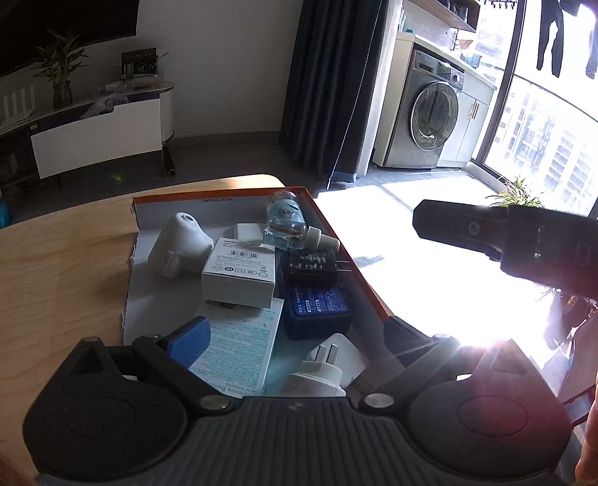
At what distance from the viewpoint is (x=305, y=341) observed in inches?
9.60

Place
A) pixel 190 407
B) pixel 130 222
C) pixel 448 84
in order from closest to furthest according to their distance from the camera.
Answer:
pixel 190 407, pixel 130 222, pixel 448 84

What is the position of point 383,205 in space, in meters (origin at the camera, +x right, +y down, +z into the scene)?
(0.406, -0.241, 1.268)

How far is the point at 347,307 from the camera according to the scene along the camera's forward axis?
0.238 m

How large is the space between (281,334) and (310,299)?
42mm

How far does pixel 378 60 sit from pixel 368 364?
4.013 ft

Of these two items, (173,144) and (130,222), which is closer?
(130,222)

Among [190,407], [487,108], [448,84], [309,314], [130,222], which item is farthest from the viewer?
[487,108]

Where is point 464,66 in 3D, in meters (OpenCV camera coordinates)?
(1.132, -1.291, 1.316)

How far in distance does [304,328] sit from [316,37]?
4.412 ft

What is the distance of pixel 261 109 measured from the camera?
1474 mm

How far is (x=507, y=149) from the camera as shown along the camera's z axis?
1.752 metres

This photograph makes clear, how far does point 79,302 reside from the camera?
0.746ft

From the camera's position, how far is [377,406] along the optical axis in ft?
0.193

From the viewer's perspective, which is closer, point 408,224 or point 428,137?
point 408,224

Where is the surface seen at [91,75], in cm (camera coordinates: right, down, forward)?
(-102.3, -89.5, 87.4)

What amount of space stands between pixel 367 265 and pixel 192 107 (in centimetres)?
122.9

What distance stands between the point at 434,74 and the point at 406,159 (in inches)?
23.64

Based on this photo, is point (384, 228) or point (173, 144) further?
point (173, 144)

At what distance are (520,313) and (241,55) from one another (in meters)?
1.844

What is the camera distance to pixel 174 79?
1.138 meters

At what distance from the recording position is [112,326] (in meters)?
0.218

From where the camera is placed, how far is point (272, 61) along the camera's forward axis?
50.22 inches
